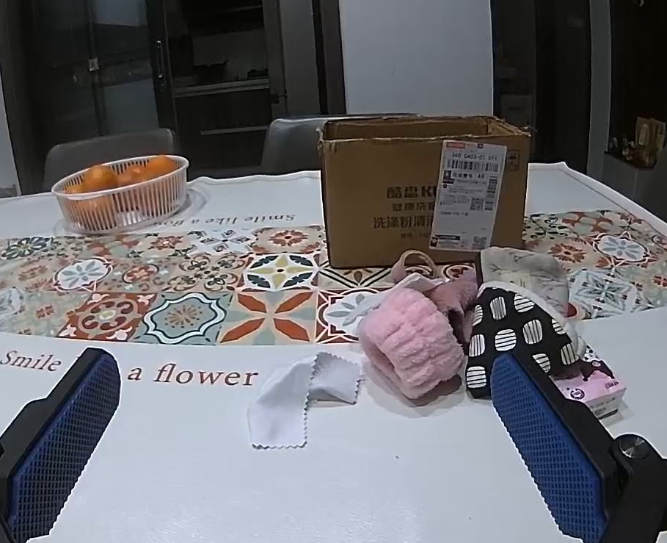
What's the distance between pixel (x=466, y=122) and pixel (x=20, y=57) in m?
2.077
Between pixel (x=456, y=233) and pixel (x=197, y=505), how far is it in m?
0.386
What's the length of the vector from pixel (x=575, y=99) to pixel (x=431, y=400) in m?
3.270
